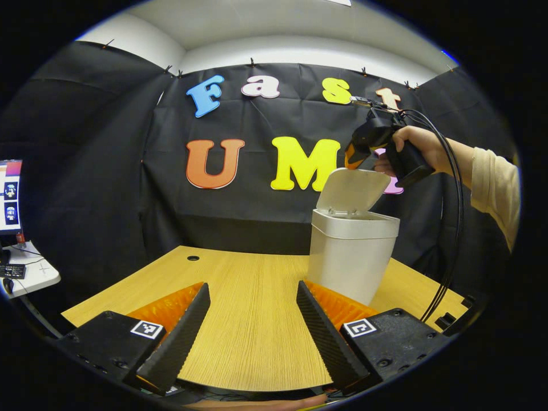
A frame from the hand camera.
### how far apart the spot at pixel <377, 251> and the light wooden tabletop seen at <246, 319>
approx 12.9 in

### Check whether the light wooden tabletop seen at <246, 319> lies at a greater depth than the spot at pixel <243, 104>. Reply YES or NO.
NO

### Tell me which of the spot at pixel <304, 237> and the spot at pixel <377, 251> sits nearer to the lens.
Looks like the spot at pixel <377, 251>.

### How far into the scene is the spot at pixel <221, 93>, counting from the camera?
Around 33.0 in.

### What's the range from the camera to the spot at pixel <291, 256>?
That's 31.6 in.

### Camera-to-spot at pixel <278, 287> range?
The depth is 19.8 in.

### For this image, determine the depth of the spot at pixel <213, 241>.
Roughly 31.4 in from the viewpoint.

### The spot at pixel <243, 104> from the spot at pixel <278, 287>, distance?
Close to 39.1 in.

